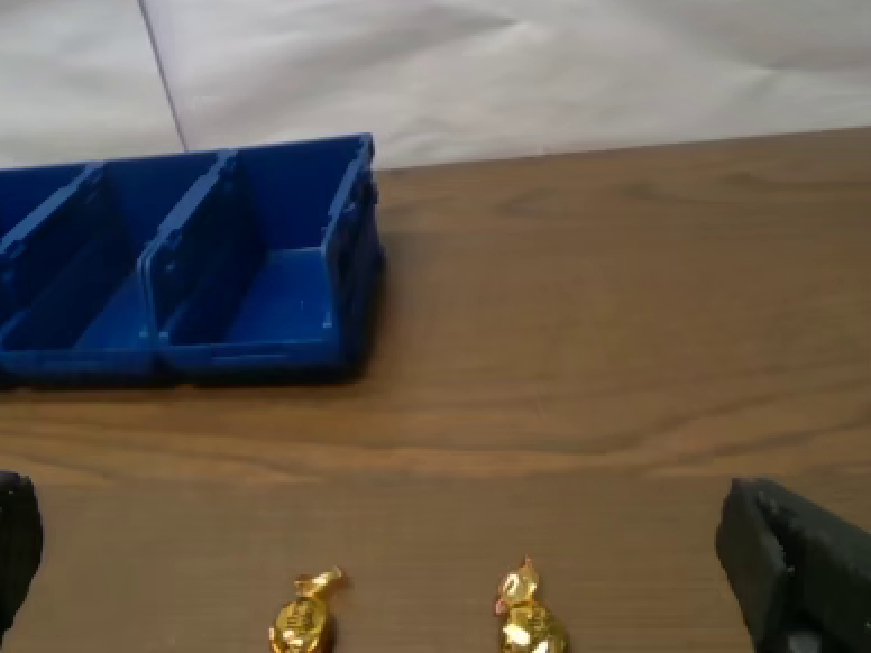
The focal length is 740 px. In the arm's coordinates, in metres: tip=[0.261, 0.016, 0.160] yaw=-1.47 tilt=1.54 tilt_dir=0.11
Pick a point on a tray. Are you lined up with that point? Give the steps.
Tray: at (111, 272)
Going straight down, the gripper lands: below the image
Offset right in the image ~ -0.221 m
Offset up in the image ~ 0.351 m
Image right, in the arm's axes = (cos(yaw), sin(yaw)) = (cos(-1.47), sin(-1.47)) = (0.101, -0.995)
Image up, in the arm's axes = (-sin(yaw), cos(yaw)) = (0.995, 0.101)
Move = offset right * image right + offset up * image up = -0.221 * (0.101, -0.995) + 0.351 * (0.995, 0.101) = (0.327, 0.255) m
New position = tip + move = (0.261, 0.016) + (0.327, 0.255) = (0.588, 0.271) m
Length of the move = sqrt(0.327**2 + 0.255**2) = 0.415 m
Lined up (within 0.02 m)? 0.415 >= 0.02, so no
